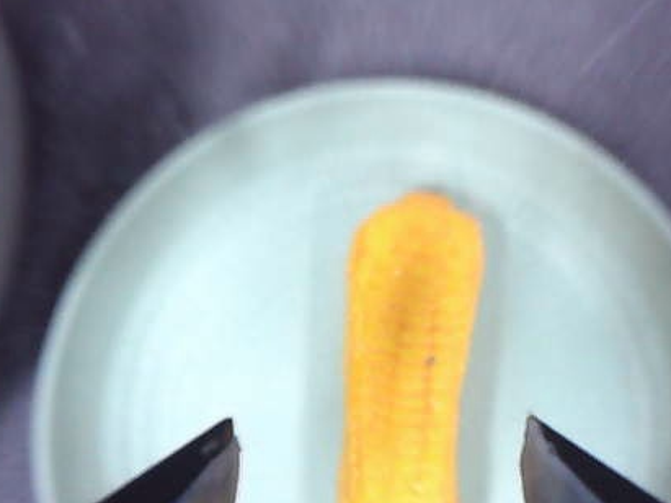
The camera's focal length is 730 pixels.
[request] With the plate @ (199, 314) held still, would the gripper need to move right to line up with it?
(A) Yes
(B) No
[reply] (B)
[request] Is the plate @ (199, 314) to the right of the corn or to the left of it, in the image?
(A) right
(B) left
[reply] (B)
